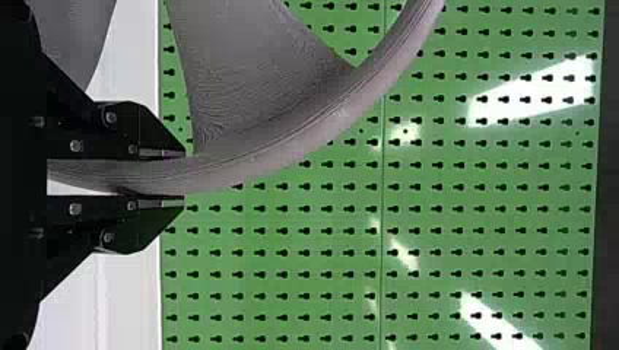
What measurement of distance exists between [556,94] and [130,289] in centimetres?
98.4

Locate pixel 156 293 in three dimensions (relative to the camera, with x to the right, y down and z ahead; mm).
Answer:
(-338, 255, 687)

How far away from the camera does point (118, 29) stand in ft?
1.858

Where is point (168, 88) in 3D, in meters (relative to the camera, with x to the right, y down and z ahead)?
(-0.312, -0.197, 0.688)

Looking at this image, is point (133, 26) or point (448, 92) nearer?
point (133, 26)

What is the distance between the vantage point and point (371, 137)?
2.303 feet

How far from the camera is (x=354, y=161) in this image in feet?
2.305

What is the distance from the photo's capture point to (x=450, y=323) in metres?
0.721

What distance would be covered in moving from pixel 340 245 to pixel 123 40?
59.6 cm

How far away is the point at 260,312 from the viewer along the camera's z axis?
711 millimetres

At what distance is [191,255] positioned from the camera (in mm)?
703

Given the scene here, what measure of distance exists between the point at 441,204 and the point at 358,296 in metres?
0.281

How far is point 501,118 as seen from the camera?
2.324 feet

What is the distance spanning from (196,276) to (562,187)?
862 mm

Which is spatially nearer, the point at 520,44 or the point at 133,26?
the point at 133,26

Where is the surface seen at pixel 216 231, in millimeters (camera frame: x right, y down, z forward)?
(-213, 120, 711)

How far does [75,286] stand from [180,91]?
0.427m

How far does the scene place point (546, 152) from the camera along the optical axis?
28.01 inches

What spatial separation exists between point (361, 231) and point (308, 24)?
473 millimetres

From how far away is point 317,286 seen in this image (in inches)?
28.01
